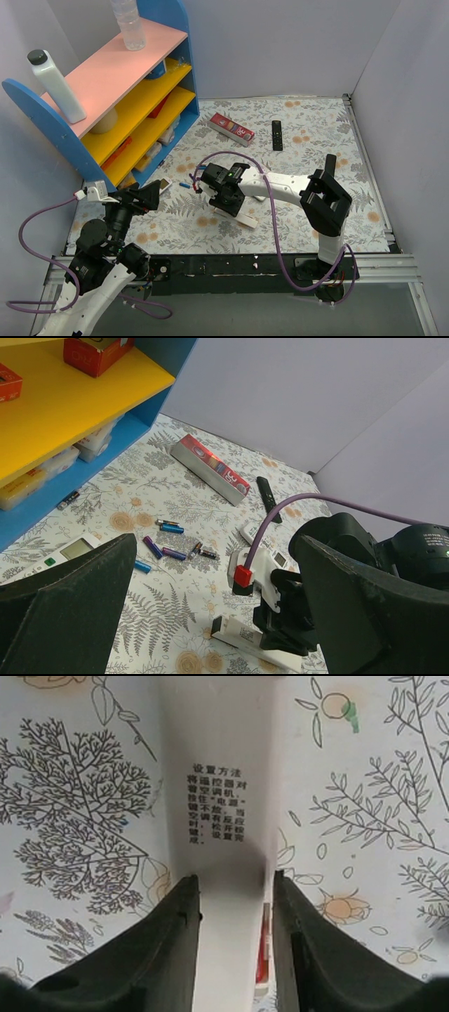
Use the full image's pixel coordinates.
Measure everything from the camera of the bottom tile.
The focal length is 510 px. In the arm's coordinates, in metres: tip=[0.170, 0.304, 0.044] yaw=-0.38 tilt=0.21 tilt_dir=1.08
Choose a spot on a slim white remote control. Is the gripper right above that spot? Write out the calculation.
Slim white remote control: at (215, 763)
Spot straight below the gripper: (235, 885)
Offset right in the image ≈ -0.005 m
Offset up in the image ≈ 0.042 m
Image right, in the arm's axes = (cos(yaw), sin(yaw)) = (cos(-0.38), sin(-0.38)) = (0.929, -0.371)
Image up, in the arm's axes = (-sin(yaw), cos(yaw)) = (0.371, 0.929)
Move = offset right × image right + offset up × image up = -0.005 × (0.929, -0.371) + 0.042 × (0.371, 0.929) = (0.011, 0.041) m
Goal = tip + move = (0.170, 0.304) + (0.011, 0.041) = (0.181, 0.345) m
Distance to move = √(0.011² + 0.041²) = 0.042 m
Lined up (within 0.02 m)? 0.042 ≥ 0.02, so no
